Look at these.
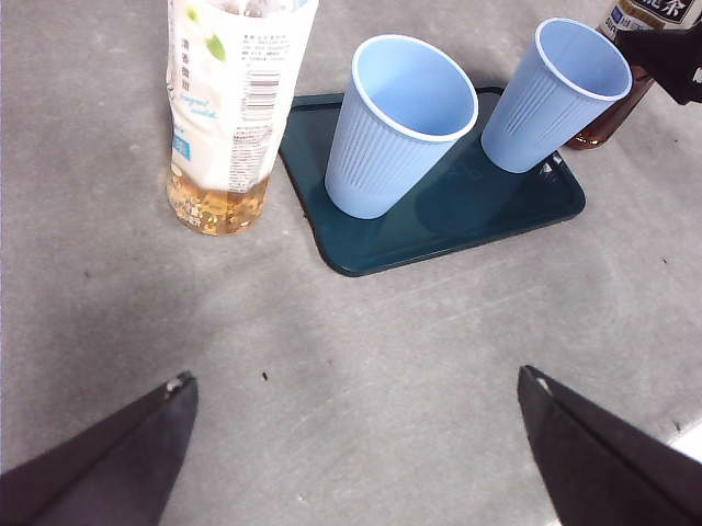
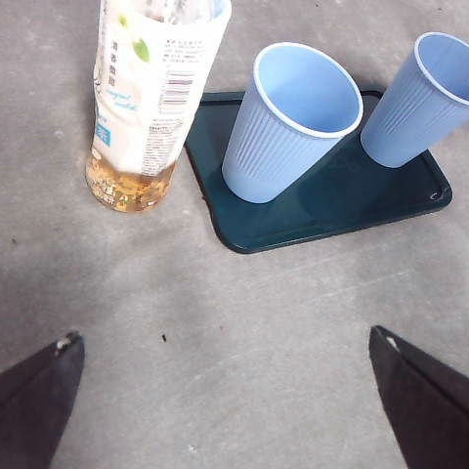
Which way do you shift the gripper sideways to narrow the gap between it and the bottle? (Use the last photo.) left
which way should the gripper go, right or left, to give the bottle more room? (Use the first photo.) right
